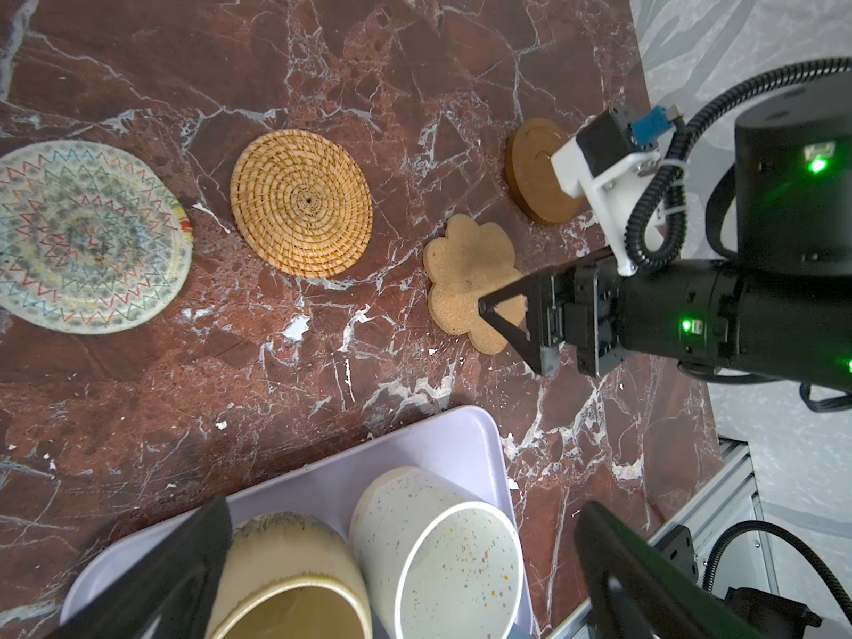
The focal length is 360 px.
How far is the brown glossy saucer-like coaster at (x=547, y=205) from the golden rattan round coaster at (x=298, y=187)? Roughly is fine.
About 264 mm, straight-line.

Does the golden rattan round coaster at (x=298, y=187) stretch wider than 200 mm? Reply YES or NO.
NO

Please tell me whether the brown glossy saucer-like coaster at (x=547, y=205) or the golden rattan round coaster at (x=298, y=187) is farther from the camera.
the brown glossy saucer-like coaster

